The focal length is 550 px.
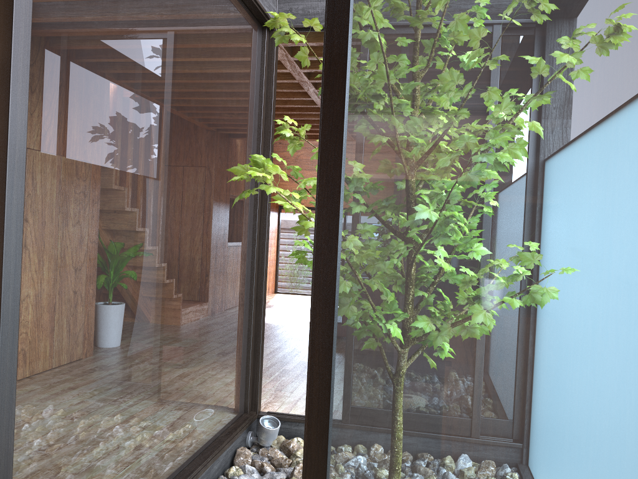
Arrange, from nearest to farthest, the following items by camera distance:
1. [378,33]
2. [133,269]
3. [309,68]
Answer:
[378,33] → [133,269] → [309,68]

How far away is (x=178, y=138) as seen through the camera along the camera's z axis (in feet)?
7.32

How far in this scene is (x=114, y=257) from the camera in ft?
5.98

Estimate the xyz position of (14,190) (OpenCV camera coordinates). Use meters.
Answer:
(-0.73, -0.12, 1.28)

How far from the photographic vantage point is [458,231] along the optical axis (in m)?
1.05

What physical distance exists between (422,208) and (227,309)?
199 centimetres

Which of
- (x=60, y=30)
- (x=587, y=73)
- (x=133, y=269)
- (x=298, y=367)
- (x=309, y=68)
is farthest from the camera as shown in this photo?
(x=298, y=367)

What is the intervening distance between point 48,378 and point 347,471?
0.93 metres

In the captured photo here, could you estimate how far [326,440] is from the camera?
3.54 feet

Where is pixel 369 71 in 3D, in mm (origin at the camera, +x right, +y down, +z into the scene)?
(80, -334, 1079)

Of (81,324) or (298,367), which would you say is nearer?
(81,324)

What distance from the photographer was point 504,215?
1.03 metres

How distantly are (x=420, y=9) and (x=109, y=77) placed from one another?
1.11m

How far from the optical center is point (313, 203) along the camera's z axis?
2262 millimetres

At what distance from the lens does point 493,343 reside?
1.04 metres

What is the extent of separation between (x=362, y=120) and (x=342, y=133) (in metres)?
0.05

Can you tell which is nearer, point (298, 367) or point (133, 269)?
point (133, 269)

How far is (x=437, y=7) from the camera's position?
105 cm

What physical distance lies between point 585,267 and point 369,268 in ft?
1.30

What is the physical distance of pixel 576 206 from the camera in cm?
101

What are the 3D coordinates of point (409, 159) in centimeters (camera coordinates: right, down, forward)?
(16, -16, 107)

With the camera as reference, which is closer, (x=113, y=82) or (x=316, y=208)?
(x=316, y=208)

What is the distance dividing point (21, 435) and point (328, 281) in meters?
0.98
